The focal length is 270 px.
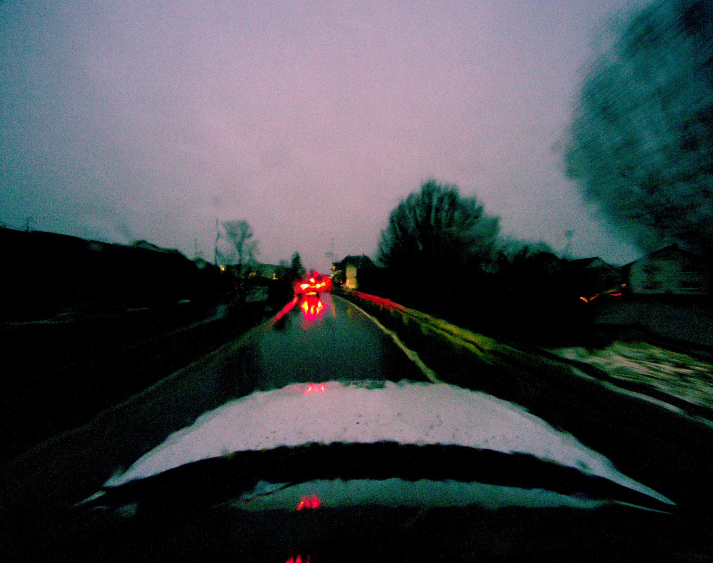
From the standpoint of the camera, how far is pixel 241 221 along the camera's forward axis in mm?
9812

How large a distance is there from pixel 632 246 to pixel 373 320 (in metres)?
7.77

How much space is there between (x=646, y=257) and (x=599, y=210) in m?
0.93

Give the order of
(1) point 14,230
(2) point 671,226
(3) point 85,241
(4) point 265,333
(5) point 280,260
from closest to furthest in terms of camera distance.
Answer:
(2) point 671,226
(4) point 265,333
(1) point 14,230
(3) point 85,241
(5) point 280,260

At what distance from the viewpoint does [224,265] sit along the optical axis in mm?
9175

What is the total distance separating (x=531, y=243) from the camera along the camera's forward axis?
67.9ft

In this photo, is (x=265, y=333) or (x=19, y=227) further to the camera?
(x=19, y=227)

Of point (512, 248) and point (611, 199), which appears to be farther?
point (512, 248)

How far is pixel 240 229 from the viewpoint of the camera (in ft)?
32.9

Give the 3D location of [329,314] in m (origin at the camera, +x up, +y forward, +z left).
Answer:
(-5.45, 42.36, 5.01)

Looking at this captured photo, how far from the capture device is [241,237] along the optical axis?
31.7ft

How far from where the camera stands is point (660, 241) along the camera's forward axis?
12.5ft

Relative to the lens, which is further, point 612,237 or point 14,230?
point 14,230

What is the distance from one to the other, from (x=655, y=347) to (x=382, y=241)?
15.5 metres

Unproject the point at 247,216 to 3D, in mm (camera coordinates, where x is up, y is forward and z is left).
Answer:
(2284, 9746, 4157)

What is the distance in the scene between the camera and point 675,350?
1339 cm

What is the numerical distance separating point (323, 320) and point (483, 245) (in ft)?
105

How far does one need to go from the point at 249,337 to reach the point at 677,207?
831cm

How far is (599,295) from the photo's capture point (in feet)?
47.7

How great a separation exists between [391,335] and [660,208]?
5509mm

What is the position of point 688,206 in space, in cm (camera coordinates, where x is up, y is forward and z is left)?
(87, 319, -391)

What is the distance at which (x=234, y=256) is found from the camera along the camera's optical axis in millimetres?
10027

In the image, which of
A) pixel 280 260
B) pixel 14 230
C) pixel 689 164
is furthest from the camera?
pixel 280 260
